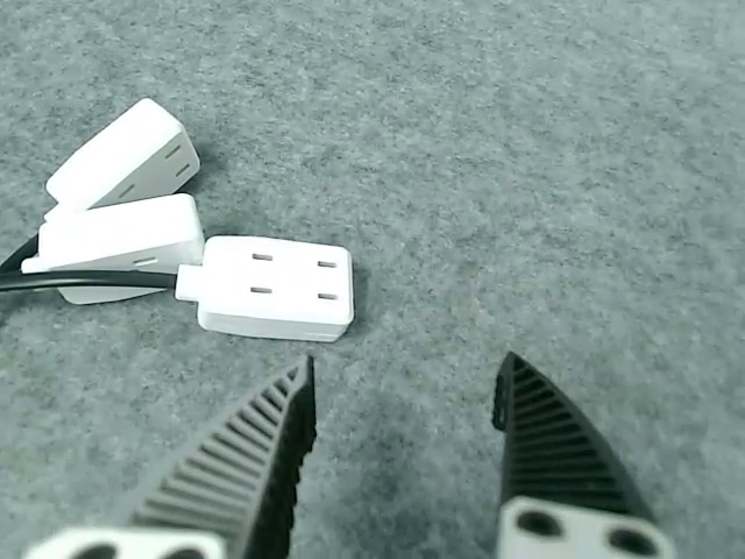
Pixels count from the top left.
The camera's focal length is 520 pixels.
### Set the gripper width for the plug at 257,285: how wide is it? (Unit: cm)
~3.5 centimeters

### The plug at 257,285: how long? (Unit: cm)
~5.8 centimeters

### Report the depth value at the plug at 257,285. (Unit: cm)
~17.3 centimeters

